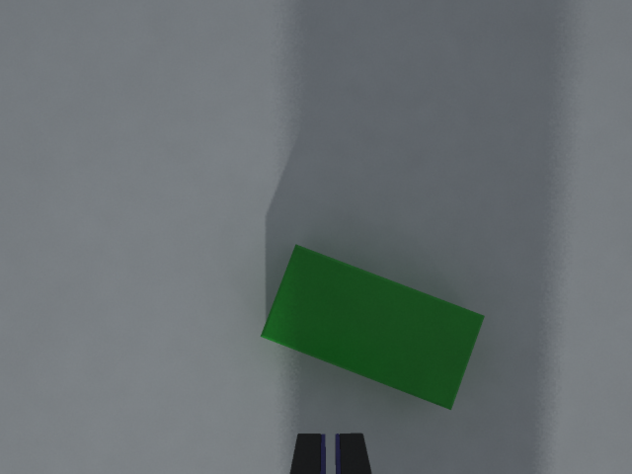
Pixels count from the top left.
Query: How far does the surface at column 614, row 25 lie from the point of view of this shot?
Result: 9.8 inches
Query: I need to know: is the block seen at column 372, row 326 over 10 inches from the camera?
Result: No
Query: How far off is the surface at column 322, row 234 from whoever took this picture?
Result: 9.6 inches
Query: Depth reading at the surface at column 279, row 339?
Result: 8.6 inches
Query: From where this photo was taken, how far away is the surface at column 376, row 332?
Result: 8.6 inches
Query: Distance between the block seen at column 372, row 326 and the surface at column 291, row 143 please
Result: 3.4 inches
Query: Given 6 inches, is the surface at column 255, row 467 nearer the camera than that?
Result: No
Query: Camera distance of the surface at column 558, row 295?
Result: 9.5 inches
